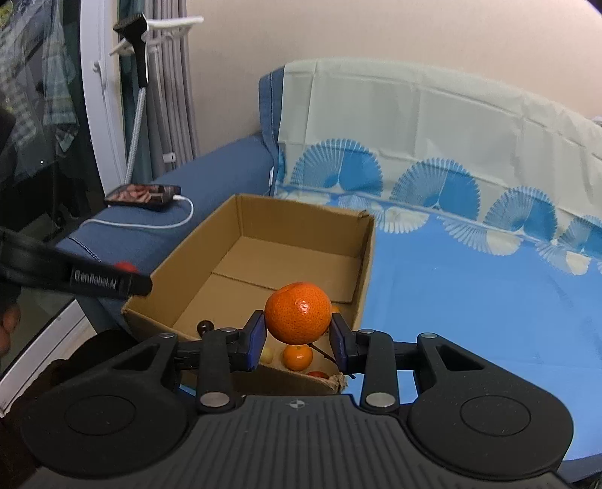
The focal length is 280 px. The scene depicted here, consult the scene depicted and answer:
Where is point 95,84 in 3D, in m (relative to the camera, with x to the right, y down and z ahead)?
(-0.835, -0.692, 0.767)

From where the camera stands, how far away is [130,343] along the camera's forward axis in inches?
13.65

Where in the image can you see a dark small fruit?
(205, 327)

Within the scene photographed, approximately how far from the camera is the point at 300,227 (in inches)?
22.03

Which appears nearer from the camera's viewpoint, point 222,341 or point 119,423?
point 119,423

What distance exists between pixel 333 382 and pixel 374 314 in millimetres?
257

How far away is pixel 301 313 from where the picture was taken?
0.413 feet

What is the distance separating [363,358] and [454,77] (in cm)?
82.7

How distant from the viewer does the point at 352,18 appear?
0.665m

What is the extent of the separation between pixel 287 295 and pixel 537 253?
0.831 metres

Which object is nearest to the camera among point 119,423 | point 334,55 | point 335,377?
point 119,423

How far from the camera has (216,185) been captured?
593mm

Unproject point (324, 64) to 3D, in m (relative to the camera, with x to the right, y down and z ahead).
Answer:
(0.077, -0.551, 0.691)

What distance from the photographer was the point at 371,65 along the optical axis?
65.1cm

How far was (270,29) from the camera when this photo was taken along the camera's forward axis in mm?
772

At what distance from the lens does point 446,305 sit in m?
0.481

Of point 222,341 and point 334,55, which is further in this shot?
point 334,55

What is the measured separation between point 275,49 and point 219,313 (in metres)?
0.909

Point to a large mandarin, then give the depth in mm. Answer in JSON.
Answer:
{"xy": [297, 312], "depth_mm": 126}
